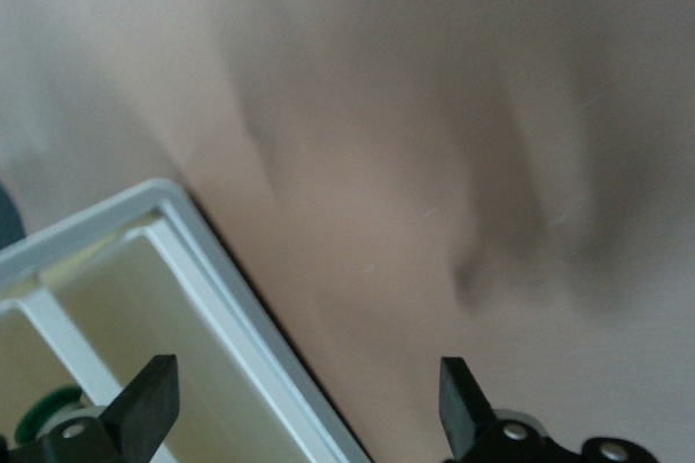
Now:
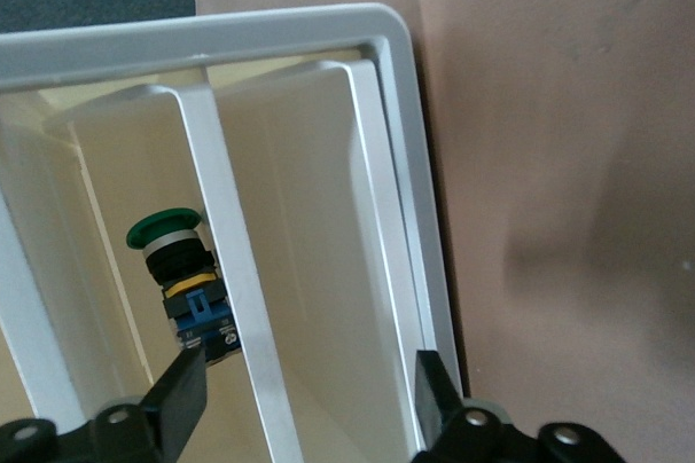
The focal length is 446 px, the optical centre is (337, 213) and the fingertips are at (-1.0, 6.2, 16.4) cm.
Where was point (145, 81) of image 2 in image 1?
out of view
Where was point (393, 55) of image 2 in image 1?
[177, 208]
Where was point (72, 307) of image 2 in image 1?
out of view
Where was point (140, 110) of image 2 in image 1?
out of view
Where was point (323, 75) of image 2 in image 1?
[131, 242]
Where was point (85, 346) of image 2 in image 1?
out of view
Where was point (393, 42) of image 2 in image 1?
[173, 200]
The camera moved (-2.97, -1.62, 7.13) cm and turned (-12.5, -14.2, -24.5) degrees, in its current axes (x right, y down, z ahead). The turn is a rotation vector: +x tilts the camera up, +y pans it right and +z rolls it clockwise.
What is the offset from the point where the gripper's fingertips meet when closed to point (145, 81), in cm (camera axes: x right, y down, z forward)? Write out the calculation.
In image 1: out of view, so can't triangulate
Depth ≈ 14.7 cm
Right of the camera = (x − centre x) × depth / focal length = (145 − 337) × 14.7 / 446 = -6.3 cm
Down from the camera = (y − centre y) × depth / focal length = (81 − 213) × 14.7 / 446 = -4.4 cm
Offset = (right, down, depth) − fingertips = (-6.3, -4.4, 14.7) − (-1.0, 6.2, 16.4) = (-5.3, -10.6, -1.7) cm
Between the fingers? no
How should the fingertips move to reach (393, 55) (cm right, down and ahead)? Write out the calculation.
In image 1: (177, 208)
Lens distortion: small
Without the rotation = (177, 208) rotated by (12.5, 14.2, 24.5) degrees = (324, 71)
Parallax in x = 324 − 393 = -69 px
Pixels from centre = 324 − 337 = -13 px
Depth = (focal length × move right − pixels from centre × move ahead) / parallax = (446 × (-2.97) − (-13) × 7.13) / (-69) = (-1324.62 − (-92.69)) / (-69) = -1231.93 / (-69) = 17.9 cm
Right of the camera = (x − centre x) × depth / focal length = (393 − 337) × 17.9 / 446 = 2.2 cm
Down from the camera = (y − centre y) × depth / focal length = (55 − 213) × 17.9 / 446 = -6.3 cm
Offset = (right, down, depth) − fingertips = (2.2, -6.3, 17.9) − (-1.0, 6.2, 16.4) = (3.2, -12.5, 1.5) cm
Between the fingers? no
